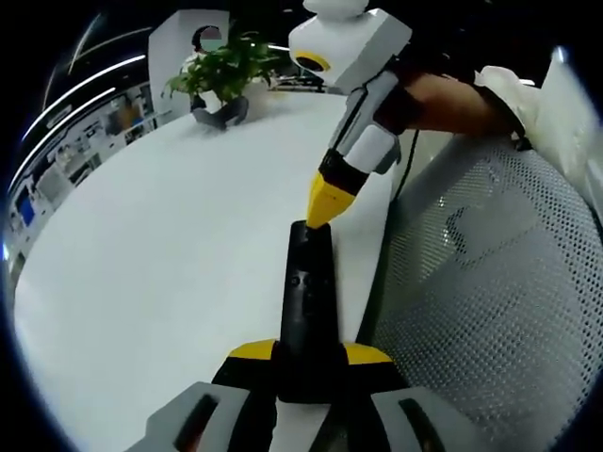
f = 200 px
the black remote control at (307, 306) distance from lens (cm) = 12
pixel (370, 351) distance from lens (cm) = 9
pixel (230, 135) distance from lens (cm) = 42
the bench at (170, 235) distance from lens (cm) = 19
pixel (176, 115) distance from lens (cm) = 178
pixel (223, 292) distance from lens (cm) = 15
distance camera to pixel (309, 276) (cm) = 14
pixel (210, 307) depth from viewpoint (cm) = 14
